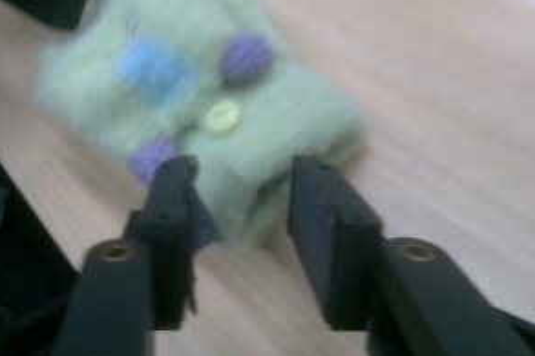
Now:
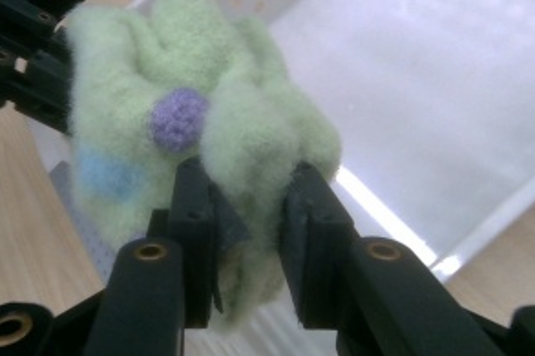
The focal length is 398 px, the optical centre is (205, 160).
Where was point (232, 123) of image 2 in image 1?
moved
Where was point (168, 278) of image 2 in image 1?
on the gripper
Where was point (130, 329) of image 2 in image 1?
on the gripper
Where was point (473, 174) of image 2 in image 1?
out of view
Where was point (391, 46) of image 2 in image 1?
out of view
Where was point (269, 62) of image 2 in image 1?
moved
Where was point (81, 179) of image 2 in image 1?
moved
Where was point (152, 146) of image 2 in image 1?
moved
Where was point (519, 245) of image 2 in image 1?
out of view
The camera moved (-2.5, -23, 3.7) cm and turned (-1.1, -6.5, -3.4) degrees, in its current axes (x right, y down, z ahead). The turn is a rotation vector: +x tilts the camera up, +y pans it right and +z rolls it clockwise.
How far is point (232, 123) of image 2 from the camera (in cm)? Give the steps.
Match in image 1: it moved, so can't triangulate
Depth by eye: about 8.5 cm
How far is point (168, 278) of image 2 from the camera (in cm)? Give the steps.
Match in image 1: it moves with the camera, so can't triangulate
Depth by eye: about 6.1 cm
